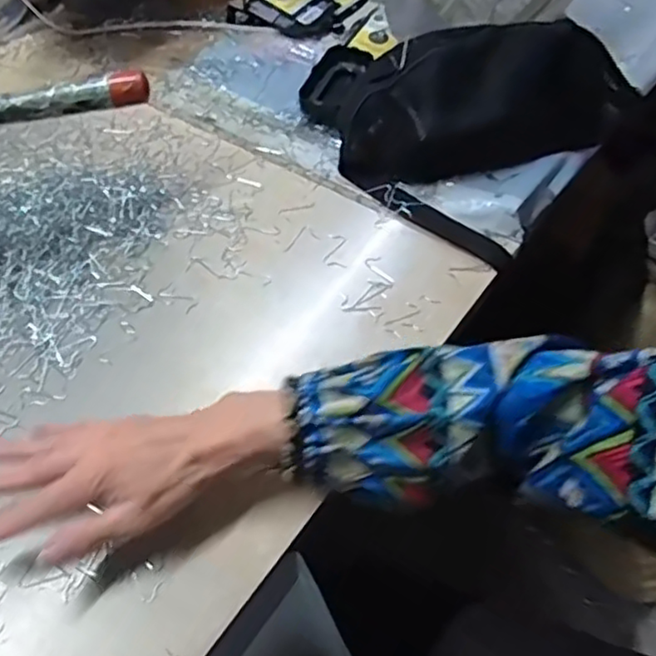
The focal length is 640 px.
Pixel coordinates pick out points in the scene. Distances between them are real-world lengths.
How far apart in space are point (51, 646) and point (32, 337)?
235 millimetres

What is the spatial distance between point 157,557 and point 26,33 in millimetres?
660

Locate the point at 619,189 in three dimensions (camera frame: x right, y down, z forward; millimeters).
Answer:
(422, -201, 992)

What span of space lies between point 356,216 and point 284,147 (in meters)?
0.114

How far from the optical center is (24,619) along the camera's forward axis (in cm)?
37.0

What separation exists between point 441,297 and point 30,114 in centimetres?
36.5

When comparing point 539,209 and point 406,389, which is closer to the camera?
point 406,389

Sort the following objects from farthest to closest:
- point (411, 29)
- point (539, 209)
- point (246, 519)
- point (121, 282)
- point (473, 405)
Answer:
point (411, 29) → point (539, 209) → point (121, 282) → point (246, 519) → point (473, 405)

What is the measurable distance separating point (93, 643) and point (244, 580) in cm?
9.7

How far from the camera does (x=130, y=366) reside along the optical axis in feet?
1.595

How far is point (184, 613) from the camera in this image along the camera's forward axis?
0.379 m

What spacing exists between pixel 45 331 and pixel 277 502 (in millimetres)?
235

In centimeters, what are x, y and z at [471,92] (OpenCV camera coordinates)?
(12.4, -20.6, 58.7)

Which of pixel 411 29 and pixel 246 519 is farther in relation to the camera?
pixel 411 29

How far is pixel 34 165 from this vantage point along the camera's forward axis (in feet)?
2.020

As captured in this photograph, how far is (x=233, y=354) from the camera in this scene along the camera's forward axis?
1.644ft

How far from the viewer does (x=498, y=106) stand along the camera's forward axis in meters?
0.592

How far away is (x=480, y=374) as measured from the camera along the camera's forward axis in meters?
0.353

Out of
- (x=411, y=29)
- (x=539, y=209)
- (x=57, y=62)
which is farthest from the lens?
(x=57, y=62)

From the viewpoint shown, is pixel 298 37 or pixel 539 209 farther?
pixel 298 37

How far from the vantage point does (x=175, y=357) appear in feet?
1.625

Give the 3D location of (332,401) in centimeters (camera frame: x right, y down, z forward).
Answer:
(0.2, 4.3, 37.6)

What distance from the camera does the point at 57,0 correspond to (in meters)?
0.789
